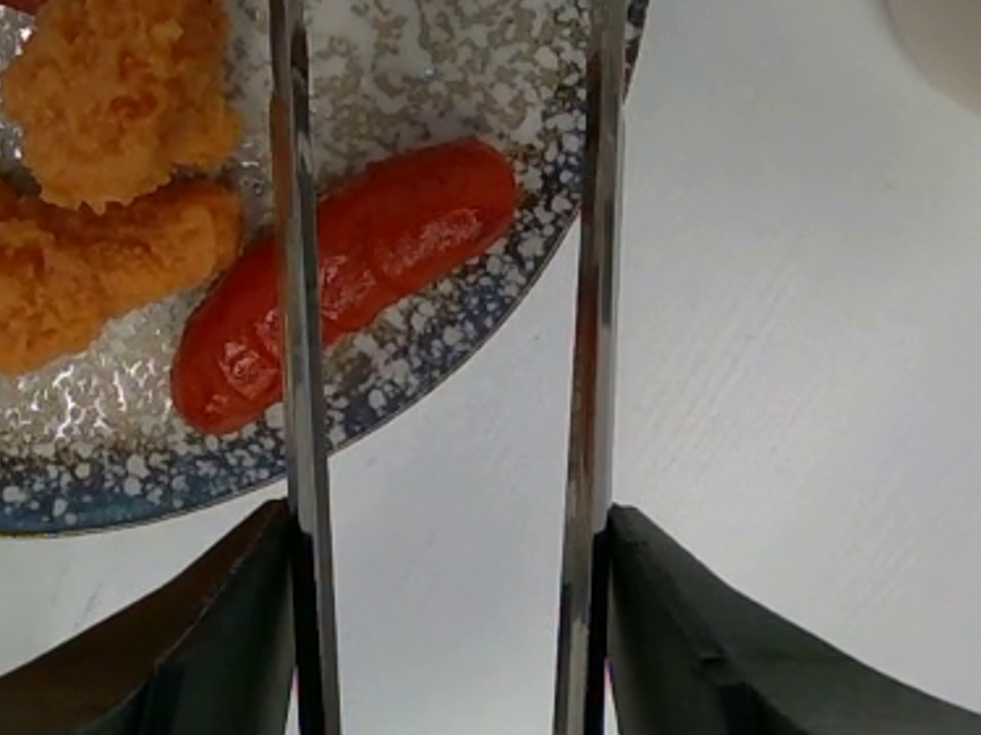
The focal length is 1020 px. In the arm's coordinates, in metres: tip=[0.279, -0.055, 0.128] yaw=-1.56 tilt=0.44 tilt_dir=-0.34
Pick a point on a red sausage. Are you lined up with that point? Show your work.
Red sausage: at (422, 210)
Spot straight below the gripper: (397, 316)
Error right in the image ≈ 0.005 m
Error up in the image ≈ 0.025 m
Image right, in the arm's axes = (cos(yaw), sin(yaw)) = (cos(-1.56), sin(-1.56)) = (0.011, -1.000)
Image up, in the arm's axes = (-sin(yaw), cos(yaw)) = (1.000, 0.011)
Move = error right · image right + error up · image up = 0.005 · (0.011, -1.000) + 0.025 · (1.000, 0.011) = (0.025, -0.005) m
Target = tip + move = (0.279, -0.055) + (0.025, -0.005) = (0.304, -0.060) m
Length of the move = √(0.025² + (-0.005)²) = 0.025 m
Lined up (within 0.02 m)? 0.025 ≥ 0.02, so no
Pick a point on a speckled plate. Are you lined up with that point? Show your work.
Speckled plate: at (446, 32)
Spot straight below the gripper: (397, 316)
Error right in the image ≈ 0.014 m
Error up in the image ≈ 0.057 m
Image right, in the arm's axes = (cos(yaw), sin(yaw)) = (cos(-1.56), sin(-1.56)) = (0.011, -1.000)
Image up, in the arm's axes = (-sin(yaw), cos(yaw)) = (1.000, 0.011)
Move = error right · image right + error up · image up = 0.014 · (0.011, -1.000) + 0.057 · (1.000, 0.011) = (0.057, -0.013) m
Target = tip + move = (0.279, -0.055) + (0.057, -0.013) = (0.336, -0.068) m
Length of the move = √(0.057² + (-0.013)²) = 0.058 m
Lined up (within 0.02 m)? 0.058 ≥ 0.02, so no
